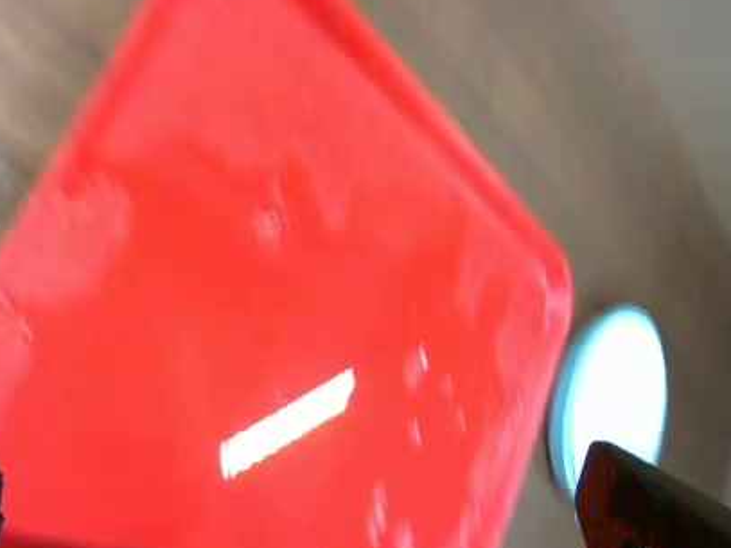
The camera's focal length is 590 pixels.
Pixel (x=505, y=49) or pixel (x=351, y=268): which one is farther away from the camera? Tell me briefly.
Probably pixel (x=505, y=49).
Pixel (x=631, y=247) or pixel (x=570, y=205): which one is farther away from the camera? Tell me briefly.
Probably pixel (x=631, y=247).
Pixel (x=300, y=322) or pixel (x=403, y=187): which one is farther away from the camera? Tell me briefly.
Probably pixel (x=403, y=187).
